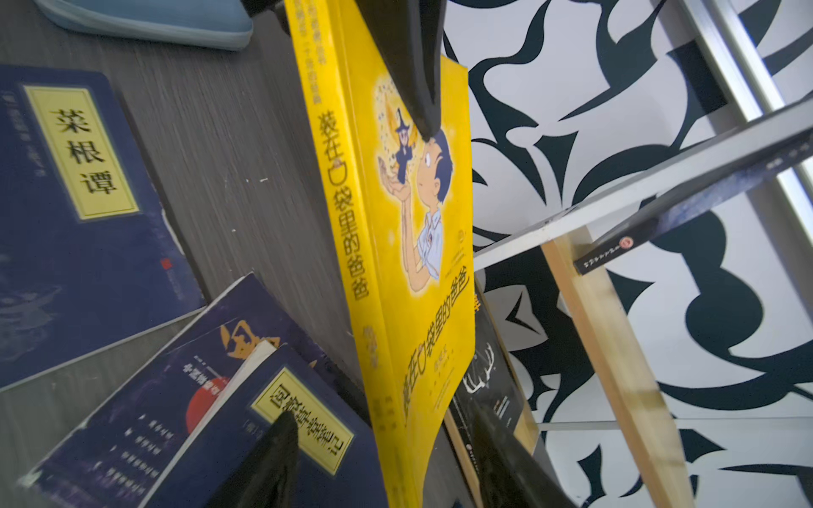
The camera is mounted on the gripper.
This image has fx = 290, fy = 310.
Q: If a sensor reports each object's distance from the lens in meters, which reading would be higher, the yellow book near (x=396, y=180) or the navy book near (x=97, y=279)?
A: The navy book
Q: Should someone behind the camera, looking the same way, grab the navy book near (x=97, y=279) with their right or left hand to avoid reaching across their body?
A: Left
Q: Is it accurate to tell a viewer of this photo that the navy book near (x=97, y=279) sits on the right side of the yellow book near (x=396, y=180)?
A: No
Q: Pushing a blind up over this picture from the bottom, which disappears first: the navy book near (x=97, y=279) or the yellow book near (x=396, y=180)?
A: The navy book
